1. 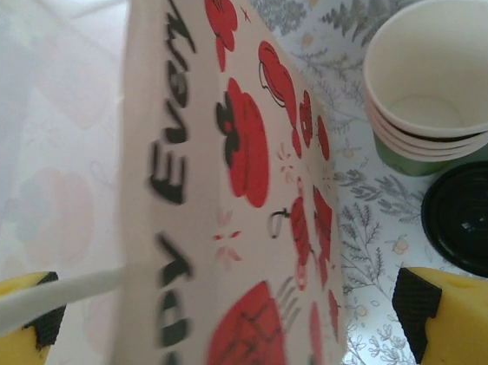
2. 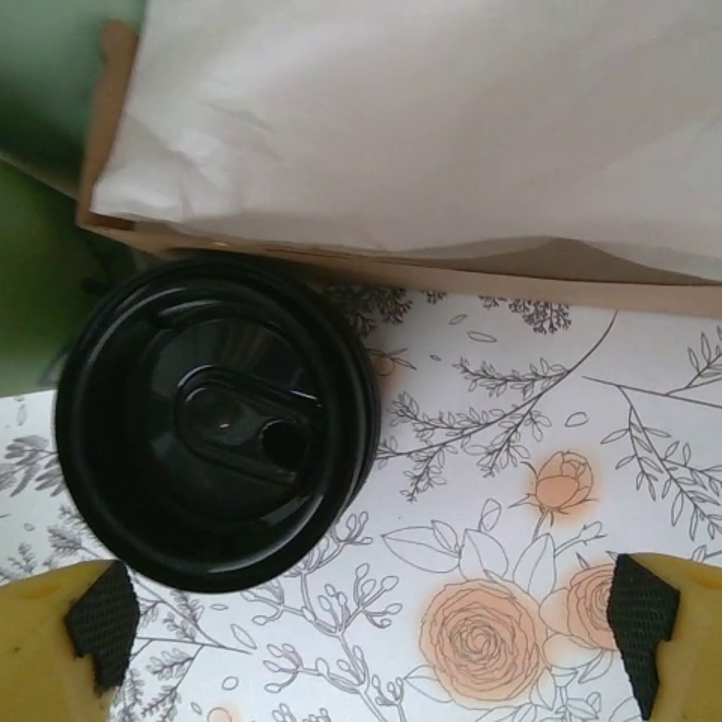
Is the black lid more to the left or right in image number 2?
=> left
